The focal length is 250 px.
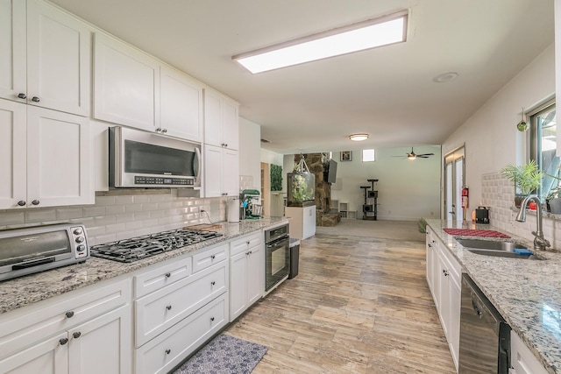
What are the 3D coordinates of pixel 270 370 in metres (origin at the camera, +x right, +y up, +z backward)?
(-0.07, -1.36, -1.86)

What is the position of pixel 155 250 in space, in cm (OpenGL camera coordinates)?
(-88, -44, -176)

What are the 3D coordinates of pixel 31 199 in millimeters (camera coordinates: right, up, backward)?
(-1366, -67, -1374)

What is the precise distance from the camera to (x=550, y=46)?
1852mm

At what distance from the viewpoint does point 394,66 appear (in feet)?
7.21

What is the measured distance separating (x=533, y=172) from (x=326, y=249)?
3927 millimetres

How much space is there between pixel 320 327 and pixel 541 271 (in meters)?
1.73

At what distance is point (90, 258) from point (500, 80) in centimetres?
383

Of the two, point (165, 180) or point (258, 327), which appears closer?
point (165, 180)

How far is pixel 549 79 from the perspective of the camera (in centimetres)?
190

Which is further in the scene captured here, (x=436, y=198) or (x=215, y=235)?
(x=436, y=198)

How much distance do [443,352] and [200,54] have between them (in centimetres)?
312

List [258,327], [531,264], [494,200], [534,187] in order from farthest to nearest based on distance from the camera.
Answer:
[494,200] > [258,327] > [534,187] > [531,264]

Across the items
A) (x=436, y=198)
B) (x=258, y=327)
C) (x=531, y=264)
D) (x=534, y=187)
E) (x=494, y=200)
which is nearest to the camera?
(x=531, y=264)

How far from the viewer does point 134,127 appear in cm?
195

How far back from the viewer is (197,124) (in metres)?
2.54

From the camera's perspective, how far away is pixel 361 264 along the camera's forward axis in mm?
4398

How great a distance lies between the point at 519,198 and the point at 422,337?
59.7 inches

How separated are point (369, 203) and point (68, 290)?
35.3ft

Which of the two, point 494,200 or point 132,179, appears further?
point 494,200

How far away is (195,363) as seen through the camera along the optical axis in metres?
1.92

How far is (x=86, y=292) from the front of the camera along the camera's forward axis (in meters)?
1.26

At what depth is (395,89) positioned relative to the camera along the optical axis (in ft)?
8.99
